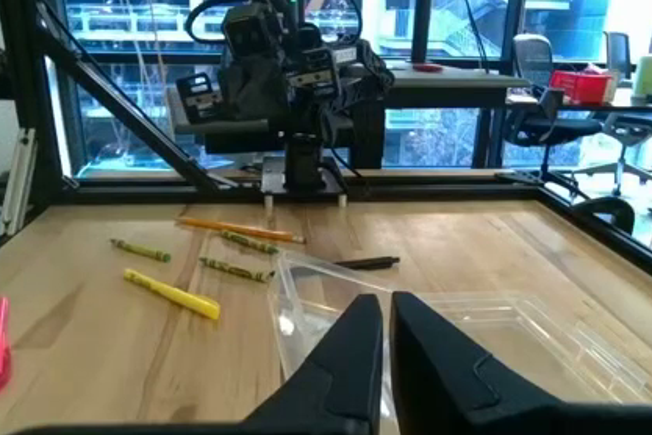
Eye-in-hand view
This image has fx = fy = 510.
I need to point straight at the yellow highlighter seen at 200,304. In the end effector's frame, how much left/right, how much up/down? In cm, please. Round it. Move 13 centimetres left and 17 centimetres down.
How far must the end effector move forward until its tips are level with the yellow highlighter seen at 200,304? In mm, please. Close to 310 millimetres.
